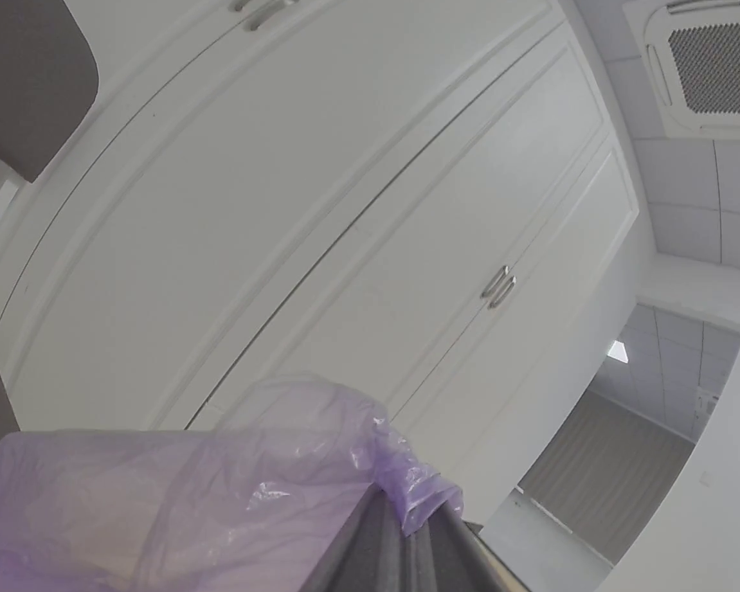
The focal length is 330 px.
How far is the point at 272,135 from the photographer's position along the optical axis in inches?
20.86

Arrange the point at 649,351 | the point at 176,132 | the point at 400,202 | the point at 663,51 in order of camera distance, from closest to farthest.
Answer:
the point at 176,132 → the point at 400,202 → the point at 663,51 → the point at 649,351

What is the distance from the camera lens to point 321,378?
0.68 metres

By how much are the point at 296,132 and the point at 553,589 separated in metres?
3.39

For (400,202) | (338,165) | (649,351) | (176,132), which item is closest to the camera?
(176,132)

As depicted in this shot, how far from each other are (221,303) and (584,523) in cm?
708.9

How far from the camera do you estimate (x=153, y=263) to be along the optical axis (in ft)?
1.65

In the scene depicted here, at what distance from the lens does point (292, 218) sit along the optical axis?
58.0cm

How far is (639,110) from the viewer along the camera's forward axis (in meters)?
1.58

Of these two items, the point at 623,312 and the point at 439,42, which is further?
the point at 623,312

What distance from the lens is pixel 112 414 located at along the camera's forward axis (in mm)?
516

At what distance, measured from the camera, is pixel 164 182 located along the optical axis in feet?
1.57

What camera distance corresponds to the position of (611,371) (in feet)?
15.63

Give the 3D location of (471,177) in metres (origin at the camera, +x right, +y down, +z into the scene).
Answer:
(0.224, -0.270, 0.706)

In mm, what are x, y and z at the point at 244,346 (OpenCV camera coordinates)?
(-233, 92, 598)

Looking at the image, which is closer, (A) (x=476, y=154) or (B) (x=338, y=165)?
(B) (x=338, y=165)

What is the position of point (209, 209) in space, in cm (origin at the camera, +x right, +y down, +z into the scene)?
(-26.6, -14.4, 52.0)

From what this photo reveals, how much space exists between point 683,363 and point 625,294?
7.123ft

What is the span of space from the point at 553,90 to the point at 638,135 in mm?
1748

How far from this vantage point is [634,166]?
188.4 cm

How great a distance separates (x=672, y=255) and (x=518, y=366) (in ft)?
8.37

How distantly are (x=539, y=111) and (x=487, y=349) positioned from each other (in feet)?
2.15

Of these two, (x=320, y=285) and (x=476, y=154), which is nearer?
(x=320, y=285)
